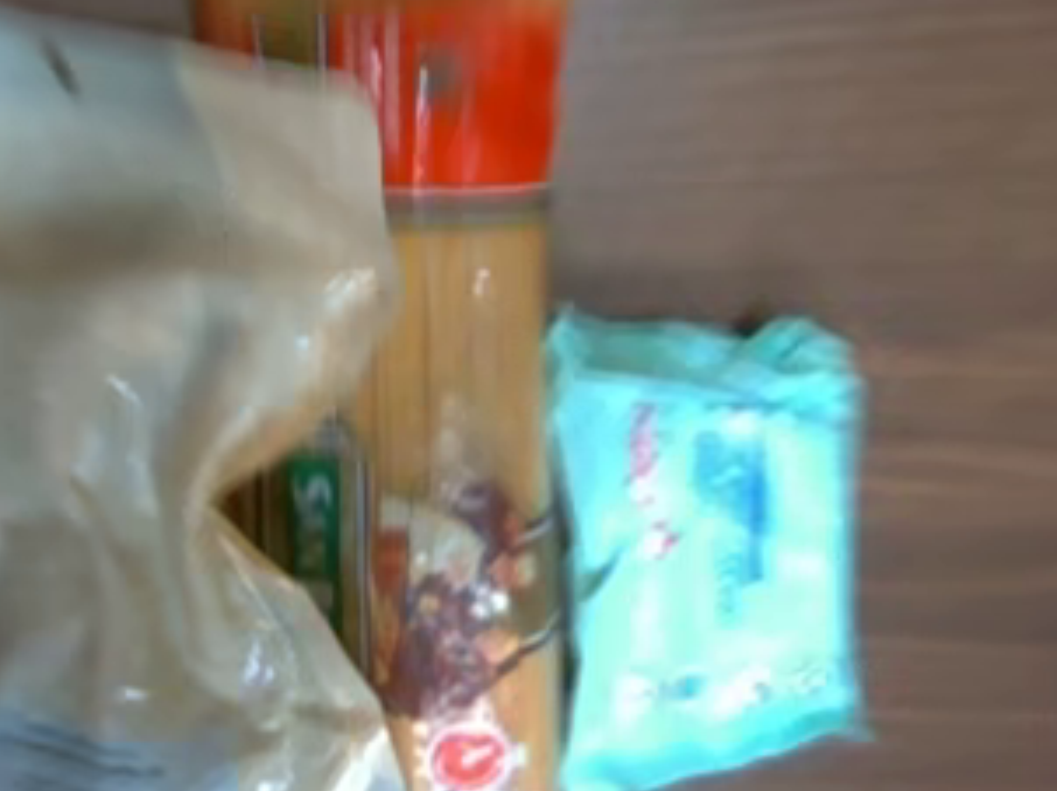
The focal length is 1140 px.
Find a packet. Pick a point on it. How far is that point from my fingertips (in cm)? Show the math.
Where the fingertips would meet: at (457, 658), depth: about 9.5 cm
Packet: at (708, 414), depth: about 28.6 cm
Ahead = object depth - fingertip depth = 28.6 - 9.5 = 19.1 cm
Right of the fingertips: about 6.1 cm
Down from the fingertips: about 0.6 cm
Distance = sqrt(ahead^2 + right^2 + down^2) = sqrt(19.1^2 + 6.1^2 + 0.6^2) = 20.1 cm
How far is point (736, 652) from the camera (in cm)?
28.9
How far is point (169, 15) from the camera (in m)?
0.269
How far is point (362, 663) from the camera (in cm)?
25.6
